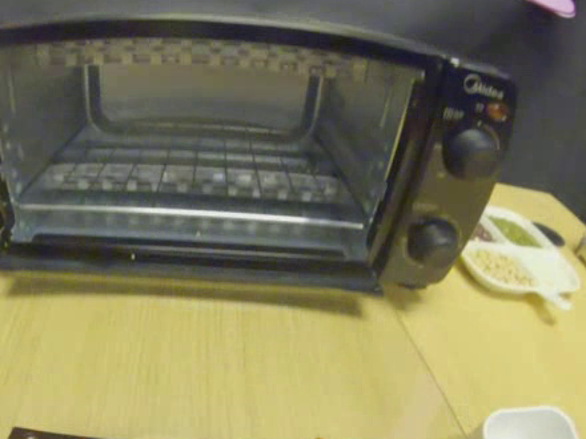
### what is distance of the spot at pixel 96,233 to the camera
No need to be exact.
About 27 cm from the camera.

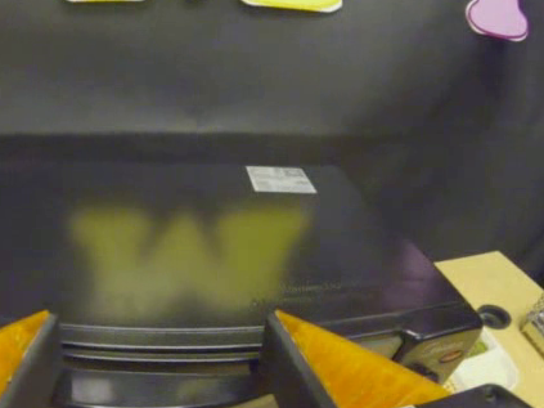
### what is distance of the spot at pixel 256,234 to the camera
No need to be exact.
About 24 cm from the camera.

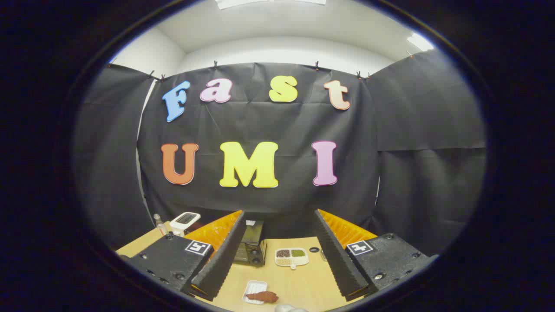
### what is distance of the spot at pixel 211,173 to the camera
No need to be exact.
About 78 cm from the camera.

